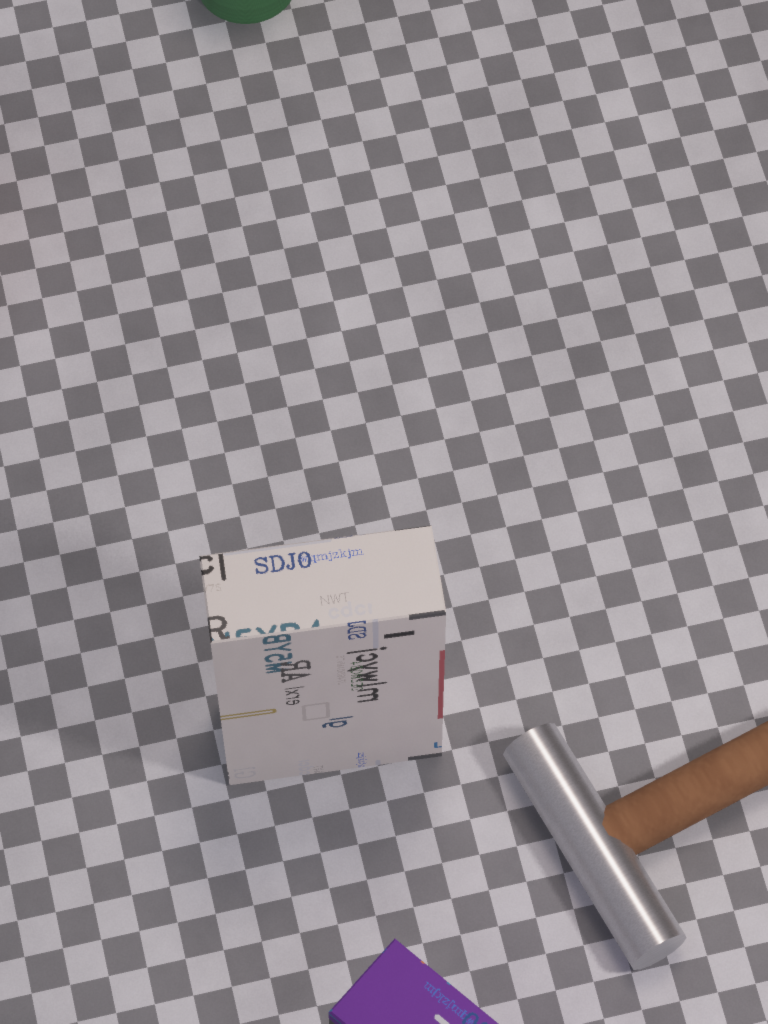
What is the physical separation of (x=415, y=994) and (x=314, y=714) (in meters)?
0.192

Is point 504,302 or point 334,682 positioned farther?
point 504,302

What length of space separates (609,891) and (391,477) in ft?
0.753

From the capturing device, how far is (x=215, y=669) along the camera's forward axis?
1.283 m

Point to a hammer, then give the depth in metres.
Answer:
(631, 825), 1.363 metres

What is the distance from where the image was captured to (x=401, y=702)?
4.403 feet

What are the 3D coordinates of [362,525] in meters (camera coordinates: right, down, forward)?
(-0.010, 0.006, 1.455)

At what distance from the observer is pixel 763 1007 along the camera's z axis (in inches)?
53.29

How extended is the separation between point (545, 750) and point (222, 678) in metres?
0.164

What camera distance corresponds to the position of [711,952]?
53.72 inches

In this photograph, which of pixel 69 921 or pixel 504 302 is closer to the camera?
pixel 69 921

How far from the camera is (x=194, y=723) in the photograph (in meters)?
1.412

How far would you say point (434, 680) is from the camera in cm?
132.6

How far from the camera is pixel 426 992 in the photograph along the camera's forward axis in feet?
3.862

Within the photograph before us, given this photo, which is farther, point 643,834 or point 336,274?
point 336,274

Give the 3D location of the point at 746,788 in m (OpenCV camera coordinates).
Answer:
(0.157, 0.119, 1.377)

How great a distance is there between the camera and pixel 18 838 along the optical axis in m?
1.389

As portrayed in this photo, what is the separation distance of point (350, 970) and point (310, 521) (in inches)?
8.43
